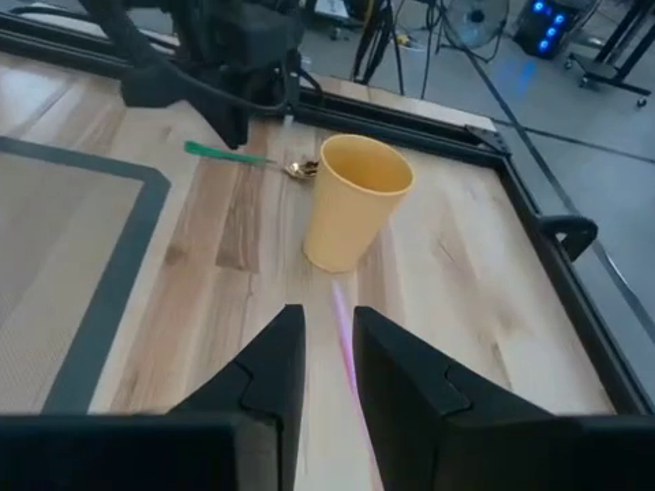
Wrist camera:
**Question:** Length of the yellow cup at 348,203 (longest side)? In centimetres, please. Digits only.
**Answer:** 12.0

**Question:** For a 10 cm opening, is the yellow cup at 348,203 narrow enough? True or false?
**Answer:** true

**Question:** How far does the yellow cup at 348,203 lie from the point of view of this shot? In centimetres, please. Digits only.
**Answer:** 34.9

